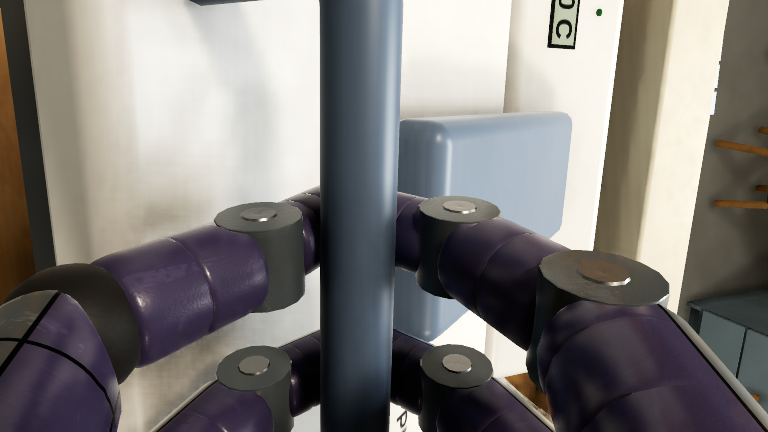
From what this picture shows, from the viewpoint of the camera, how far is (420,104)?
24.8 centimetres

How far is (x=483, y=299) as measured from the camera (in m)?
0.102

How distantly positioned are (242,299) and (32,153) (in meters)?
0.087

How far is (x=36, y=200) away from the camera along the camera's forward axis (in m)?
0.147

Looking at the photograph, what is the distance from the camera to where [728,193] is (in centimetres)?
206.1

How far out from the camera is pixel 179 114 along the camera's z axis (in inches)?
5.28

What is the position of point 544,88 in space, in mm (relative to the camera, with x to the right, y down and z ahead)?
(132, -105, 428)

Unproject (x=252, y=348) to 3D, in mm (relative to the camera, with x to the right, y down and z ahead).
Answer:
(-36, 37, 144)

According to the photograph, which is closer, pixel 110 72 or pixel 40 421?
pixel 40 421

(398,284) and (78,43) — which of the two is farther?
(398,284)

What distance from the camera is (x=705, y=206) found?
6.653 feet

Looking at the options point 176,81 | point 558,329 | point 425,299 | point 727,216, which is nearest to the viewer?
point 558,329

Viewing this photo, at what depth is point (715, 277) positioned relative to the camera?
7.045ft

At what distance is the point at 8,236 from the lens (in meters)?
0.422

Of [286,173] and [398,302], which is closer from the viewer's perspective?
[286,173]

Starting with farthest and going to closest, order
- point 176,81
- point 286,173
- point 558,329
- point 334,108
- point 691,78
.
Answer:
point 691,78, point 286,173, point 176,81, point 334,108, point 558,329

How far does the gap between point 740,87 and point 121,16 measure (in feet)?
7.703

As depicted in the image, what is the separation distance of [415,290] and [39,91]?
0.151 metres

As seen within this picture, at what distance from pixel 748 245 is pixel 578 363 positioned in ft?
8.505

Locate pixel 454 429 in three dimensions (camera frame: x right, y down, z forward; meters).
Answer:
(0.017, 0.051, 0.124)

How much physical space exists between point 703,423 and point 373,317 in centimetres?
7.4

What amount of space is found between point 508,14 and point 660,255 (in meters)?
0.323

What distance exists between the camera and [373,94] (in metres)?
0.107
